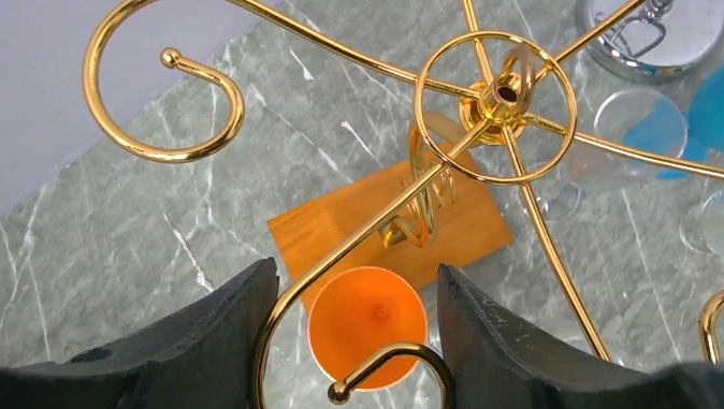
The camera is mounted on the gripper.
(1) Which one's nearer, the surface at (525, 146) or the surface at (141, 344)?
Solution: The nearer one is the surface at (141, 344).
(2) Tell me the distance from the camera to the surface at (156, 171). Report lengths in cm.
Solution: About 53.0 centimetres.
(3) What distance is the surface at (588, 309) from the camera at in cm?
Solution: Its depth is about 45.3 centimetres.
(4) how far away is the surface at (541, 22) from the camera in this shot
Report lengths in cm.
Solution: 50.0 centimetres or so.
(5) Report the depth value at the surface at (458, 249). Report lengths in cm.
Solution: It's roughly 45.8 centimetres from the lens.
